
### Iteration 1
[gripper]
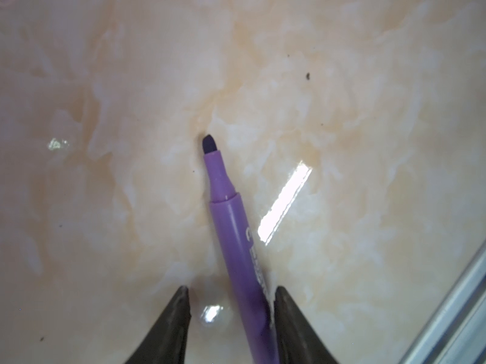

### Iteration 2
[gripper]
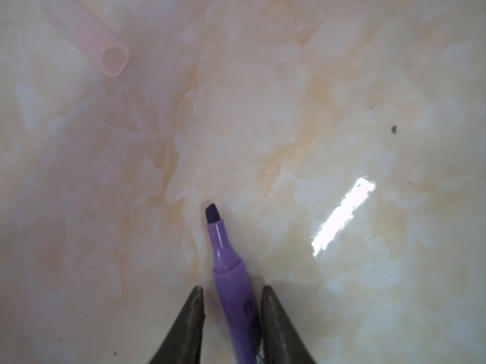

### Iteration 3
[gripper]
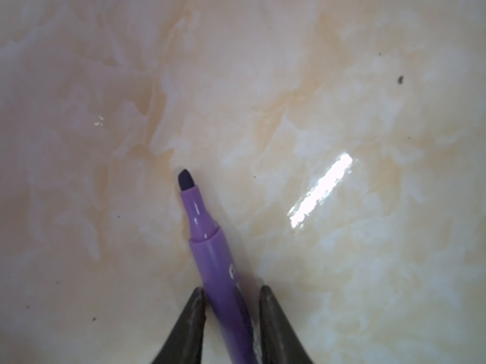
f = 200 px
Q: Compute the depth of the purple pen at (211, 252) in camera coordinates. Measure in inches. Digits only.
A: 3.3
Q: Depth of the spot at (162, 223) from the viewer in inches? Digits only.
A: 3.6
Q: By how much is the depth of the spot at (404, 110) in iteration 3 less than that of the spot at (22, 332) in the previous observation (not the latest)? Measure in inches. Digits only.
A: 0.9
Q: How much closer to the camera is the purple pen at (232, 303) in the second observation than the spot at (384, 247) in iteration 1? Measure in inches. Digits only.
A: 1.0
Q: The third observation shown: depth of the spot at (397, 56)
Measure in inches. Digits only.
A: 3.3
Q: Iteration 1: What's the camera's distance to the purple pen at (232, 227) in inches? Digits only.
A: 3.4
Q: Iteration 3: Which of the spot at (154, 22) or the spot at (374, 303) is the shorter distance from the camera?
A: spot at (154, 22)
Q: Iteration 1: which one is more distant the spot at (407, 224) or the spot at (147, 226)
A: spot at (407, 224)
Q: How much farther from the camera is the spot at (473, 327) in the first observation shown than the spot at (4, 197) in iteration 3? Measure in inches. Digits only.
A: 1.6
